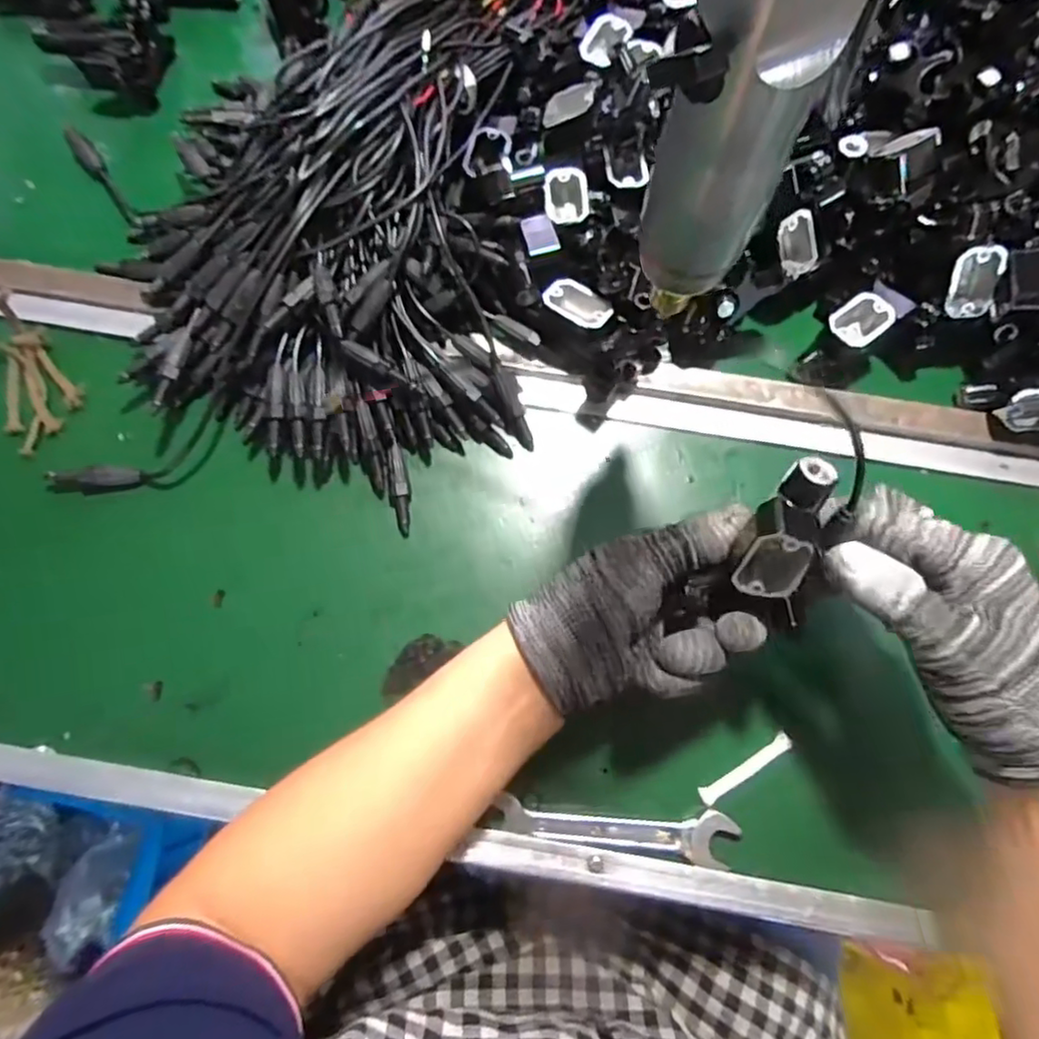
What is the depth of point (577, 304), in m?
0.376
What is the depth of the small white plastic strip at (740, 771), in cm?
34.8
